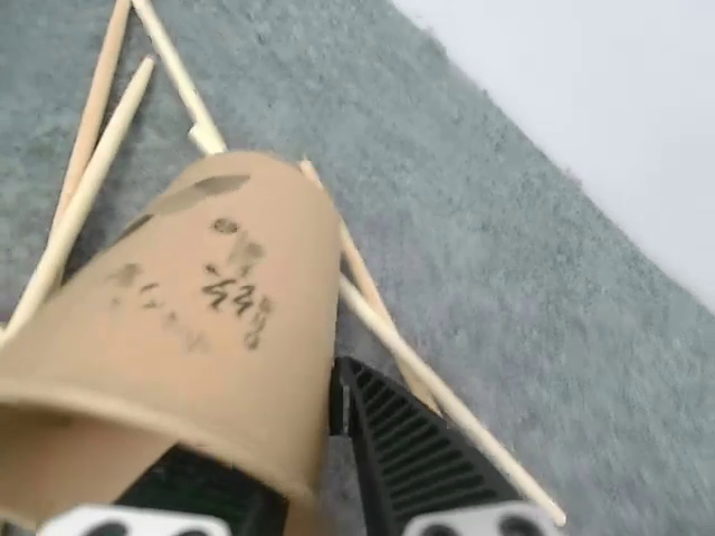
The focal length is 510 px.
| depth reading for point (389, 414) | 104 millimetres |
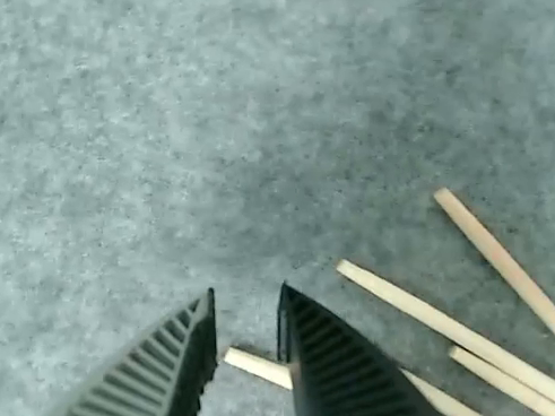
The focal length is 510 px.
| depth reading for point (509, 71) | 146 millimetres |
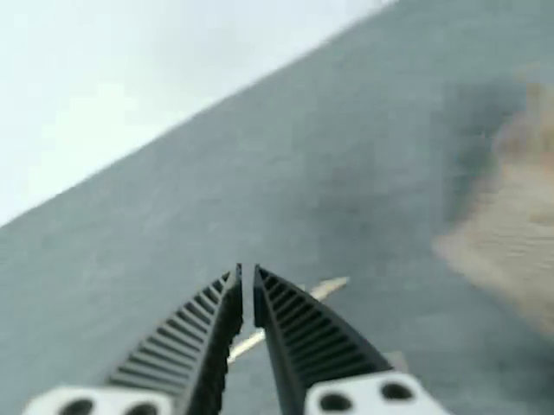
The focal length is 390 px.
| depth reading for point (14, 200) | 323 millimetres |
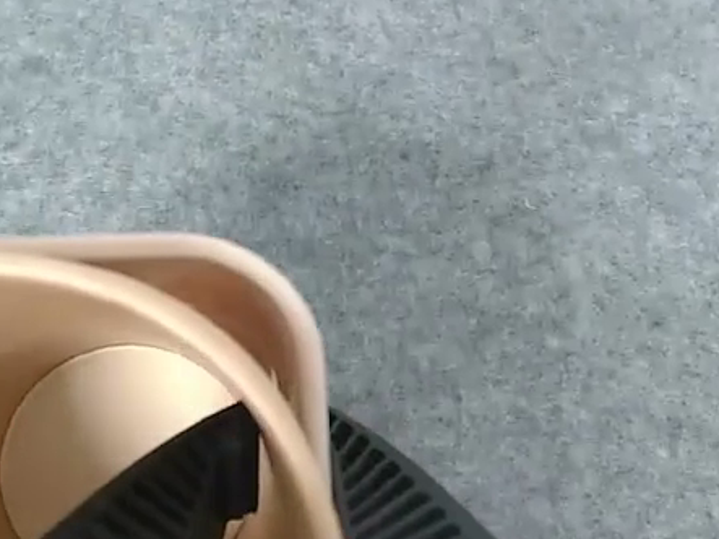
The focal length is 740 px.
| depth reading for point (448, 216) | 276 millimetres |
